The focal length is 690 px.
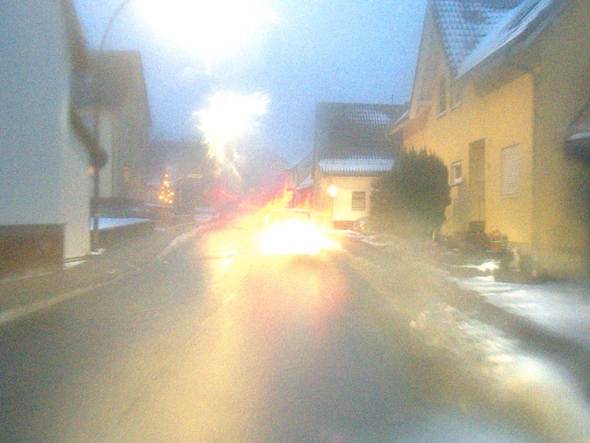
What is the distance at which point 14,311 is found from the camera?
31.5ft

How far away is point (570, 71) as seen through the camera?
14.3 m

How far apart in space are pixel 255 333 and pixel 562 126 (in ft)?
28.0

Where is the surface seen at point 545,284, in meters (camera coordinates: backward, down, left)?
(-14.04, 1.22, -5.12)

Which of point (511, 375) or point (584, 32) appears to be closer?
point (511, 375)

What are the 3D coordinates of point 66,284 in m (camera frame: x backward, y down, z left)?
(-12.54, 1.08, 4.13)

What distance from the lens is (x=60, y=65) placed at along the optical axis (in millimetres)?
14117

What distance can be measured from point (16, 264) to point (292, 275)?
21.9ft

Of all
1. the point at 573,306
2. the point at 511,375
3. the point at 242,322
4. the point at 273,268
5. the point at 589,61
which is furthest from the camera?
the point at 273,268

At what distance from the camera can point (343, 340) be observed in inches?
315

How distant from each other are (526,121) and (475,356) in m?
9.48

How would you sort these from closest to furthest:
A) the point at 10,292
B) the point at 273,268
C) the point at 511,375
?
the point at 511,375 < the point at 10,292 < the point at 273,268

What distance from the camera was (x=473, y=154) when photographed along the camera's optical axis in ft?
63.9

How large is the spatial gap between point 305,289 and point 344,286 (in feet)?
68.2

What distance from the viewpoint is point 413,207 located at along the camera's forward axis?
64.0 ft

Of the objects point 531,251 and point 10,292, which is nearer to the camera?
point 10,292

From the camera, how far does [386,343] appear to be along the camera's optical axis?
25.7 feet

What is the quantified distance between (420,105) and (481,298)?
13606mm

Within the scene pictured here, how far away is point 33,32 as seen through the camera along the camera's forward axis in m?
13.1

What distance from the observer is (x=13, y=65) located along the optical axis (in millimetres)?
12505

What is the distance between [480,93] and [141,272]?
1005cm

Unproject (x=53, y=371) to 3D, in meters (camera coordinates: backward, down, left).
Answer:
(-6.46, 1.33, 2.24)

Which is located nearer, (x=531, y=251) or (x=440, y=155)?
(x=531, y=251)
